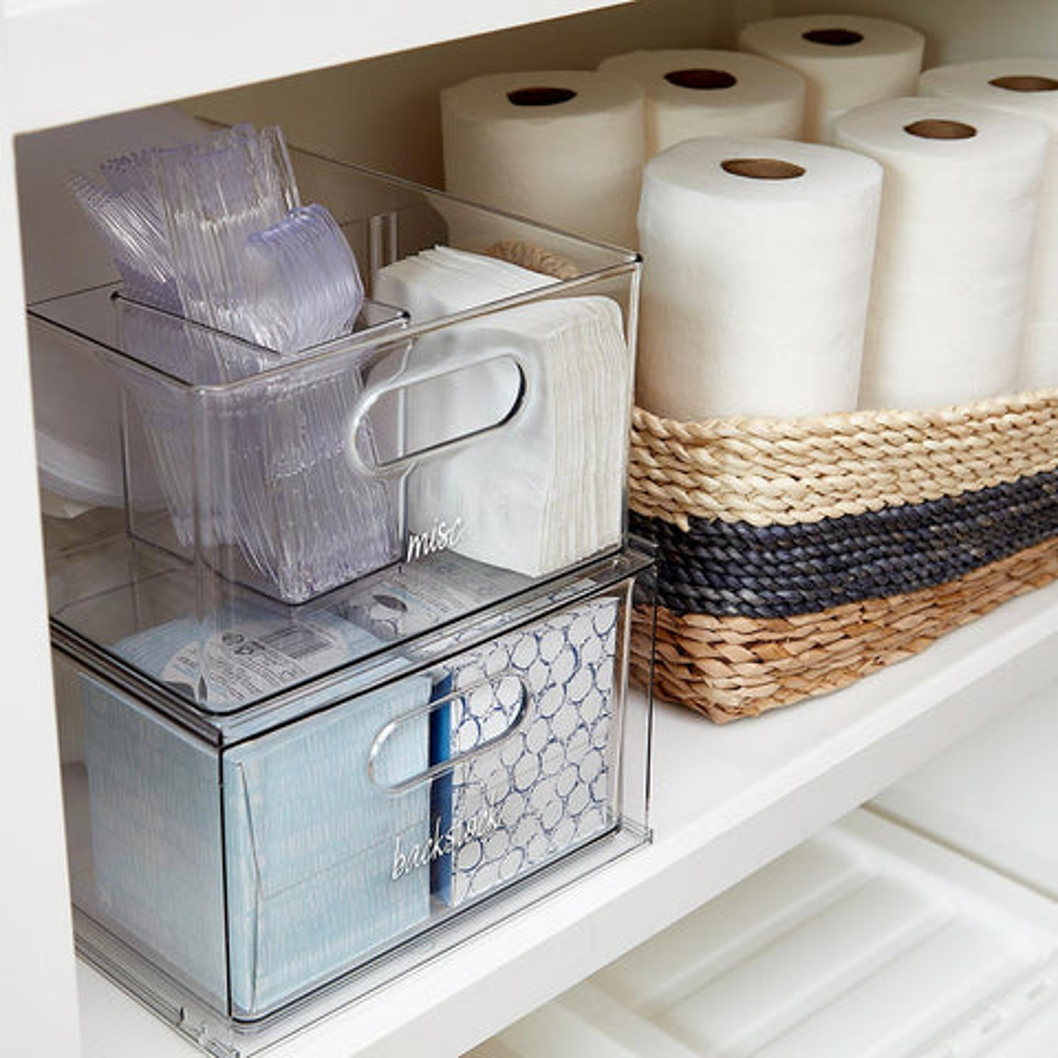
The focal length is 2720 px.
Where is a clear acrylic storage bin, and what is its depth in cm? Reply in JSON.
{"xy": [351, 435], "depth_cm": 117.6}
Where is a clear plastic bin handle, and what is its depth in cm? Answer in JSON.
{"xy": [419, 378], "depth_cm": 118.3}
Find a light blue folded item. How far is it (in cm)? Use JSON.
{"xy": [263, 832], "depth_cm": 117.1}
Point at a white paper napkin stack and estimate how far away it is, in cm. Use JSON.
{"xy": [516, 413], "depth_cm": 123.2}
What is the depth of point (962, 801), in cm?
184.2
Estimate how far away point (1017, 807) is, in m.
1.829
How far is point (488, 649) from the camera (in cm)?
123.9
